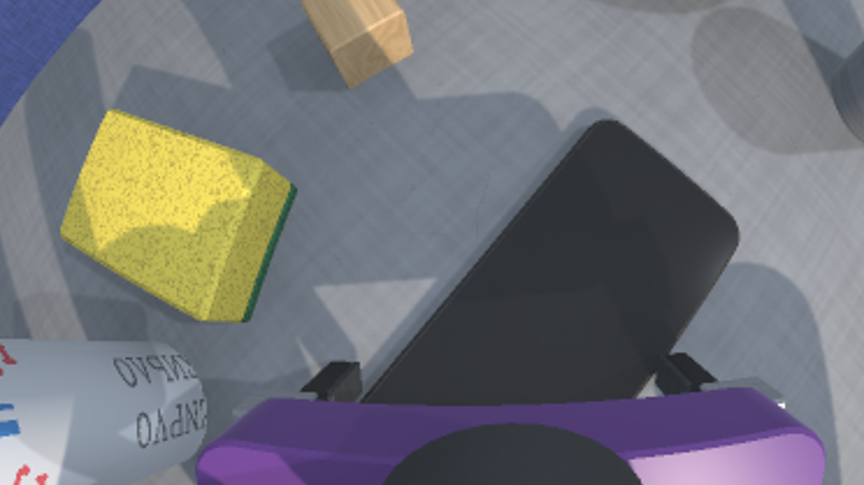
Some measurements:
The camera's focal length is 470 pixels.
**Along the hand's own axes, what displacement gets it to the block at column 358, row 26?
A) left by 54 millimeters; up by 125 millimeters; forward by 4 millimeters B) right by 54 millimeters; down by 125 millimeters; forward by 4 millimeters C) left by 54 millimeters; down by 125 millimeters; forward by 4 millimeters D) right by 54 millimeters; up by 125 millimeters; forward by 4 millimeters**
A

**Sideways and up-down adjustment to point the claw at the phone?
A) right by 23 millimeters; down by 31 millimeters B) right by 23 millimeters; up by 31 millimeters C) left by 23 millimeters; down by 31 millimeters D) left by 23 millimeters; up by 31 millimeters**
B

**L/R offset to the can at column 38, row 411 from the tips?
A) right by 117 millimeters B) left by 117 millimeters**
B

